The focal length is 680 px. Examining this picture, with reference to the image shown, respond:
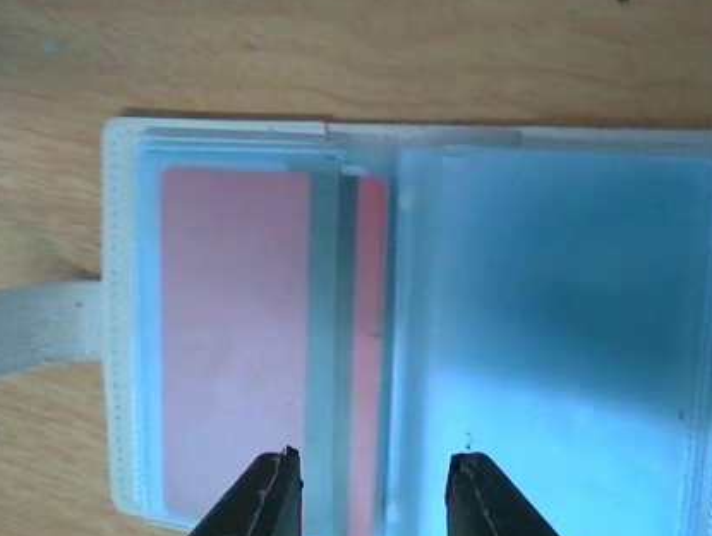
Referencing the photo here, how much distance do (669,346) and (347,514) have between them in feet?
0.262

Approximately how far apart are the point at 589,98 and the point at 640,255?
3.3 centimetres

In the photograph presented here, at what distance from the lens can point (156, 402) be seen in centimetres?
16.8

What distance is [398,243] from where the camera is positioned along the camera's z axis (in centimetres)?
14.4

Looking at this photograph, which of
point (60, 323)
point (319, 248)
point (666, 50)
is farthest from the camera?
point (60, 323)

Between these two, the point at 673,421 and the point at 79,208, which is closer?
the point at 673,421

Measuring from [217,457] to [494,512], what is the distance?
0.345 ft

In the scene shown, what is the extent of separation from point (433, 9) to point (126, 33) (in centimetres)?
7.7

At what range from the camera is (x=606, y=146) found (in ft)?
0.436

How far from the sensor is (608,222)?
0.130 meters

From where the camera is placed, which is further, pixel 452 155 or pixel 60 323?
pixel 60 323

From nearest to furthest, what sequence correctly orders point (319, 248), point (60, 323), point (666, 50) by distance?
point (666, 50), point (319, 248), point (60, 323)

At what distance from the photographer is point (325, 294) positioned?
0.494 feet

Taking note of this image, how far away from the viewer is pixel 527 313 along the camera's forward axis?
137 millimetres

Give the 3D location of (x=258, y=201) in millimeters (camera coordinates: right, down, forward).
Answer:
(-22, -15, 153)

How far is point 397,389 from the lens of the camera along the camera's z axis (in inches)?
5.84

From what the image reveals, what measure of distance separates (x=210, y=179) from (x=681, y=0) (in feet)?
0.347

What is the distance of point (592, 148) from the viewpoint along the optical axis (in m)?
0.132

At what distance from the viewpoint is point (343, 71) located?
150 millimetres

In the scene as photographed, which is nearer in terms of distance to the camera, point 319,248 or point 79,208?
point 319,248

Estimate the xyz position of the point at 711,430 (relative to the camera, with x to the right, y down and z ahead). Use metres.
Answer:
(0.069, 0.032, 0.130)

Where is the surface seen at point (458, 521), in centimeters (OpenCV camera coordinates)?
(1.3, 3.3, 8.8)

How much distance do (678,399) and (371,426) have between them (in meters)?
0.064
